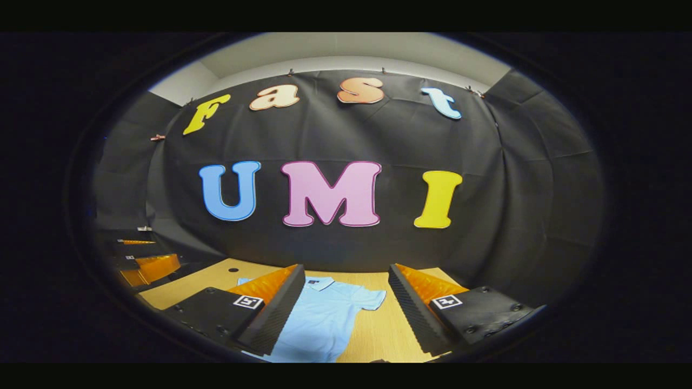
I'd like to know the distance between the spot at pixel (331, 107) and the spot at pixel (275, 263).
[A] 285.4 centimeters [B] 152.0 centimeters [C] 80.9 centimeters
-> C
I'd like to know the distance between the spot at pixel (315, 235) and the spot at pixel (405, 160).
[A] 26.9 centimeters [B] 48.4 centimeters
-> B
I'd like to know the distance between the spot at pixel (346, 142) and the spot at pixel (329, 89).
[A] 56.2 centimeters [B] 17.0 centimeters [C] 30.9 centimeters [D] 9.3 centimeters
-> C
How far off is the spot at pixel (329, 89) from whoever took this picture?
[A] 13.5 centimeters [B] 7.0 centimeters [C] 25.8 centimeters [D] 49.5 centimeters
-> D
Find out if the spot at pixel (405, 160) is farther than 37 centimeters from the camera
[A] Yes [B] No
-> A
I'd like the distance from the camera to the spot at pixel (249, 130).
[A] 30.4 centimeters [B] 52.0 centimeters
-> B
